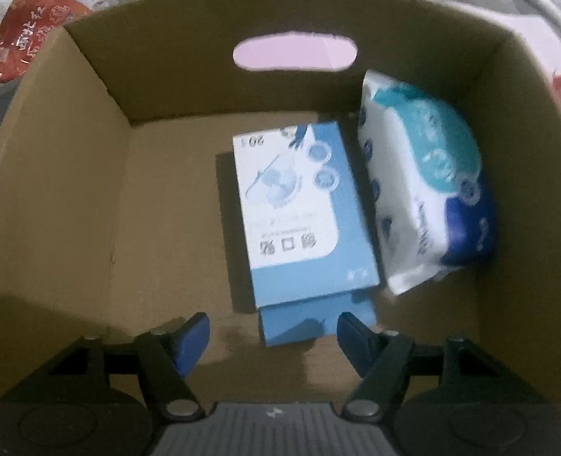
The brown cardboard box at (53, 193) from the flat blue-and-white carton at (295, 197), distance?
Looks like 0.140 m.
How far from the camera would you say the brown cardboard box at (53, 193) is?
0.133 m from the camera.
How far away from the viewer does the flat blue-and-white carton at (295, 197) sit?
Close to 0.182 m.
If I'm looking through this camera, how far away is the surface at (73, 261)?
It's about 0.152 m away.
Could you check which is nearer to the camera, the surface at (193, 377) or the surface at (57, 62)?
The surface at (57, 62) is closest.
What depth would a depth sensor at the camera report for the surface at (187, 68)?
Depth: 0.178 m.
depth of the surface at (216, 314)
0.186 m, roughly.
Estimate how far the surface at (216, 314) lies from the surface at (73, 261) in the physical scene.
roughly 0.096 m
